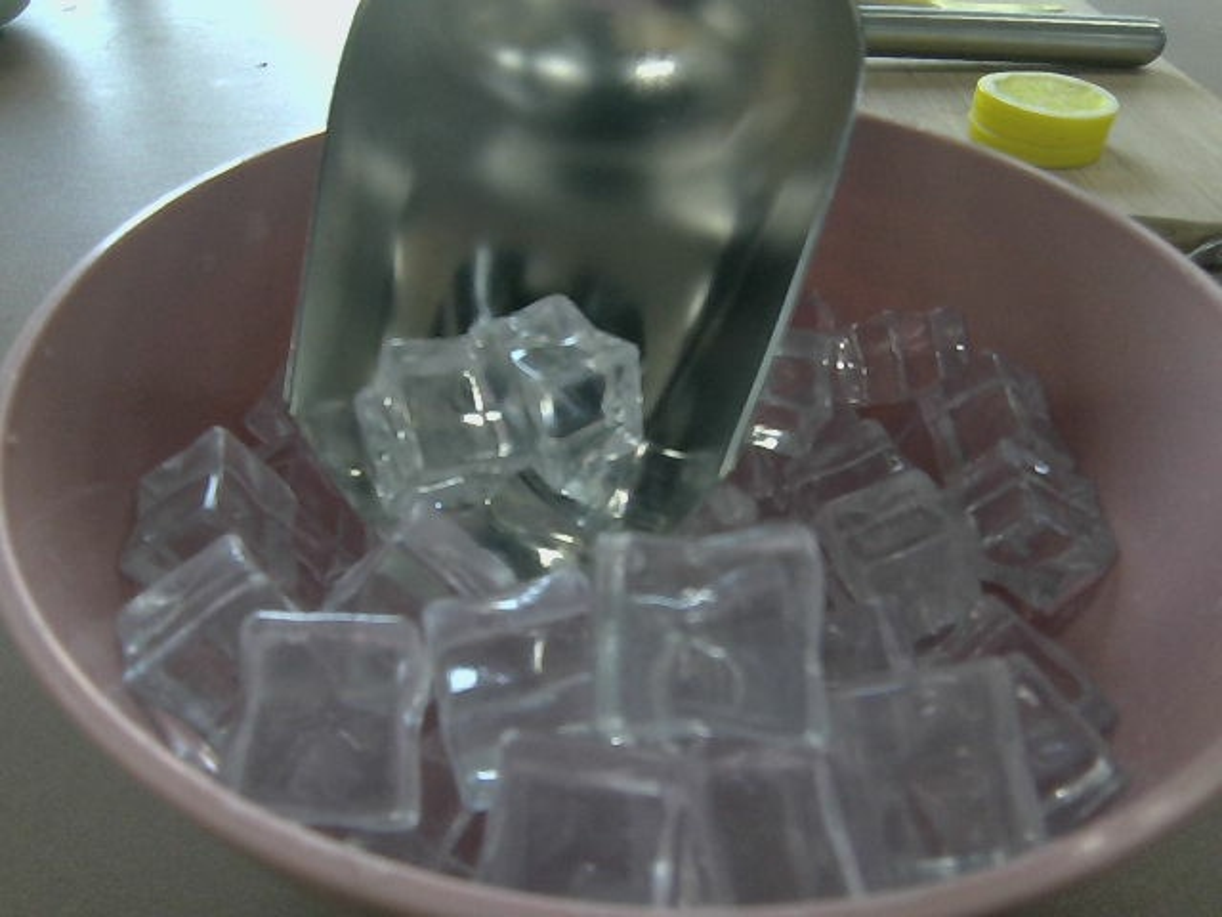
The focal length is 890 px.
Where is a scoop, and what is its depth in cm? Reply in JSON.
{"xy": [631, 157], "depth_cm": 18.8}
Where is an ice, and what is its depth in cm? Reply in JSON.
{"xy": [325, 746], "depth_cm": 11.2}
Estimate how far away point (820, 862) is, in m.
0.098
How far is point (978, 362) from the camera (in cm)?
19.7
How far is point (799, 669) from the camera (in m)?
0.115
